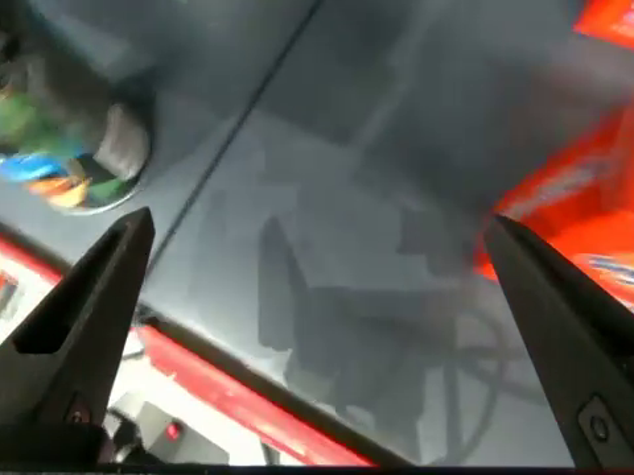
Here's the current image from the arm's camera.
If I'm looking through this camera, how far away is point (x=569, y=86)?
The depth of point (x=569, y=86) is 24.4 centimeters.
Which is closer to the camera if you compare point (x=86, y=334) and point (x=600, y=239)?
For point (x=86, y=334) versus point (x=600, y=239), closer to the camera is point (x=86, y=334).
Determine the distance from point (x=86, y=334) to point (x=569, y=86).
The distance from point (x=86, y=334) to point (x=569, y=86) is 26.6 centimeters.
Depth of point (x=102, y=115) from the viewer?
Seen from the camera, point (x=102, y=115) lies at a depth of 18.9 centimeters.
